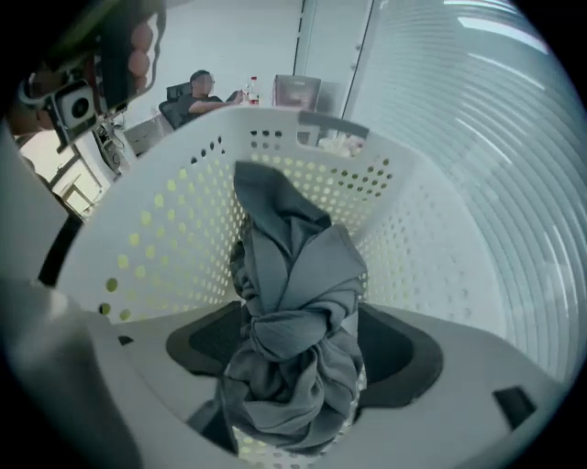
Guess how far pixel [370, 119] is from the lens.
(A) 41.3cm
(B) 22.7cm
(A)
what's the real distance pixel [370, 119] to pixel [197, 339]
(A) 153.9cm
(B) 104.1cm
(C) 47.7cm
(D) 70.5cm
(D)
Pixel [197, 339] is how far from the camera?
(A) 3.9cm
(B) 2.5cm
(A)
